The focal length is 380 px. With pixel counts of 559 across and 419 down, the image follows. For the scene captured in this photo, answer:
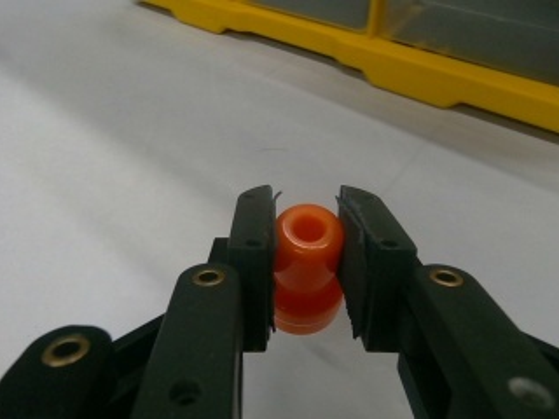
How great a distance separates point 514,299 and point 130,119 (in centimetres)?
22.6

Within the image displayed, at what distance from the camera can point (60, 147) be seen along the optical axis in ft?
0.73

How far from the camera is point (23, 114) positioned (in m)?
0.25

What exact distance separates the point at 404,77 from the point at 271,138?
0.09 metres

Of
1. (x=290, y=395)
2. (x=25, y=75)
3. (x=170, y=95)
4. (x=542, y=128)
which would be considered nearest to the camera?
(x=290, y=395)

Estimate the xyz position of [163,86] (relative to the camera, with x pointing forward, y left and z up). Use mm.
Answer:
(263, 81, 86)

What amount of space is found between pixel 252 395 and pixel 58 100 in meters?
0.23

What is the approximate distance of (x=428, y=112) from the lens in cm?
23.0

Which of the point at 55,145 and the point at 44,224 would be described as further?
the point at 55,145

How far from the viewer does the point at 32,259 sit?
0.17 meters

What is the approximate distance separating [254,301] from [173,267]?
0.314ft

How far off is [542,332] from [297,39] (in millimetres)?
229

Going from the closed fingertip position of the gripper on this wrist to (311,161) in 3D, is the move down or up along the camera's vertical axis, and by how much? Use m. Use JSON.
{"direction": "up", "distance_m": 0.032}

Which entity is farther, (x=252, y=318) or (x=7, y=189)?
(x=7, y=189)

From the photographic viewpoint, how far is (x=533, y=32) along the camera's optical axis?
0.19m

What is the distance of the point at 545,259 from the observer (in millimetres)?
159

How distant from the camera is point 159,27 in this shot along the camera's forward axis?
32.8cm

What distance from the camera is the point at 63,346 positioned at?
0.192ft

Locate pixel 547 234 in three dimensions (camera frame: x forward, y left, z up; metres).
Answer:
(0.167, -0.118, -0.011)

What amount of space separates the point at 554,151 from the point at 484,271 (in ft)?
0.32

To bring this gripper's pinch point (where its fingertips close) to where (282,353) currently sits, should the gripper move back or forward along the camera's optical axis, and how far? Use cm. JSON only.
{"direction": "forward", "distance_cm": 2.5}

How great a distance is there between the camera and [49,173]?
206mm

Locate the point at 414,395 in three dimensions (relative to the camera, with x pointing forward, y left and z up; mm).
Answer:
(68, -24, -34)

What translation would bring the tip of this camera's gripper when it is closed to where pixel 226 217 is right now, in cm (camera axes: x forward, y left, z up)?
(6.9, 3.3, 0.3)

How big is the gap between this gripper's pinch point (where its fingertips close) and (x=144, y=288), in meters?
0.08

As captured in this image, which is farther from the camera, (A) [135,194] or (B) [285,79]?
(B) [285,79]

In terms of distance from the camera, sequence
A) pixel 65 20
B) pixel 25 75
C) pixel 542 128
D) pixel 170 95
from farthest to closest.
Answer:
pixel 65 20 → pixel 25 75 → pixel 170 95 → pixel 542 128
